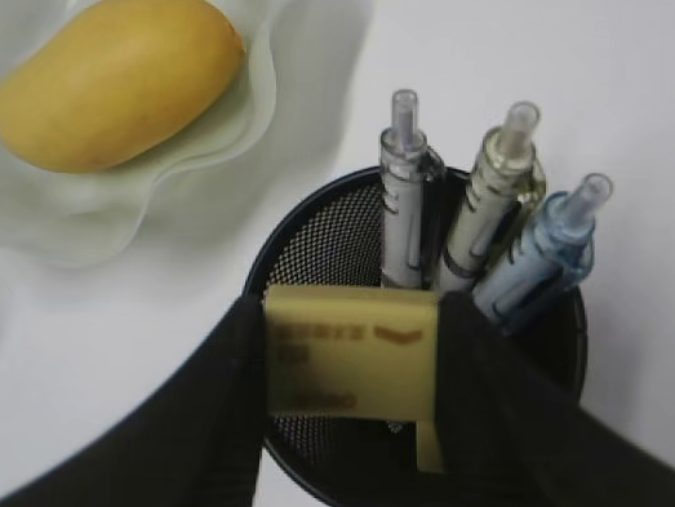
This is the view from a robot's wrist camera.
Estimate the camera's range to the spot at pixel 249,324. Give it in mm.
105 mm
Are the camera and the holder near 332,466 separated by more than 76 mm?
yes
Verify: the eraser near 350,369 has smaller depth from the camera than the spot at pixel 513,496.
no
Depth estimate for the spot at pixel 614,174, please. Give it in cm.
23.3 cm
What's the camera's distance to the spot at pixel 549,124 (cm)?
24.5 cm
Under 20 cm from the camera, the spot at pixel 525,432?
yes
